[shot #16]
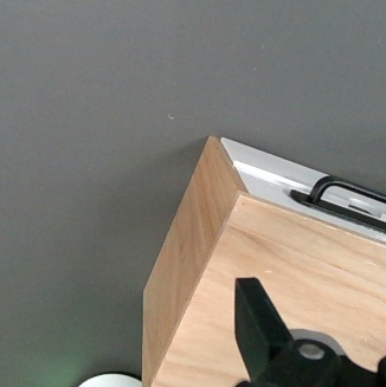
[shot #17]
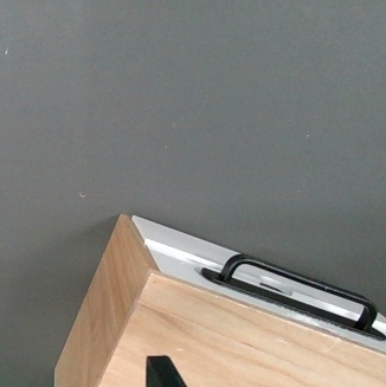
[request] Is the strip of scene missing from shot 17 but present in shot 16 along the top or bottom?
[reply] Bottom.
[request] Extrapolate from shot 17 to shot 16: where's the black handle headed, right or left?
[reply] Right.
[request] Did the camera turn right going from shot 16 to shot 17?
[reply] Yes.
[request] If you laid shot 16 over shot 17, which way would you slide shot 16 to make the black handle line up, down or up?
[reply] Down.
